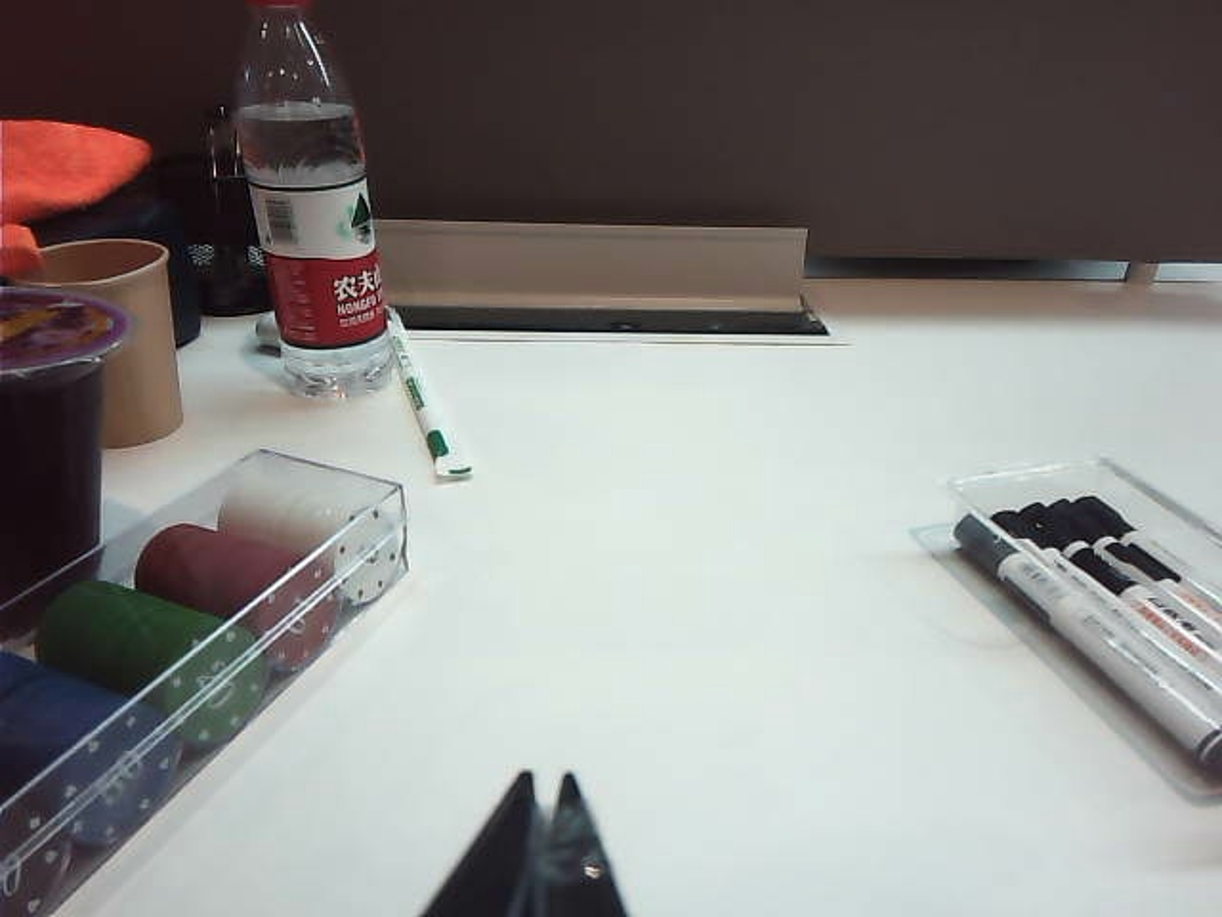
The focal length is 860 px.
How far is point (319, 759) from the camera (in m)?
0.285
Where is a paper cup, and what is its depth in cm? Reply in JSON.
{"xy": [146, 367], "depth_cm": 46.1}
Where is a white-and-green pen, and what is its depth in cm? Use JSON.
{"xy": [426, 398], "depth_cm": 51.8}
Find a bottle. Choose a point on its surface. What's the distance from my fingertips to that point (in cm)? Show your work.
Where the fingertips would meet: pixel (542, 808), depth ≈ 9.5 cm
Bottle: pixel (310, 213), depth ≈ 47.3 cm
Ahead = object depth - fingertip depth = 47.3 - 9.5 = 37.8 cm
Right of the fingertips ≈ -16.3 cm
Down from the fingertips ≈ -17.3 cm
Total distance = √(ahead² + right² + down²) = √(37.8² + (-16.3)² + (-17.3)²) = 44.7 cm
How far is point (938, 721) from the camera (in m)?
0.310
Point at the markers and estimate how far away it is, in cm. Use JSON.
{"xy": [1108, 612], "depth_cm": 34.0}
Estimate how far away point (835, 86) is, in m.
0.670
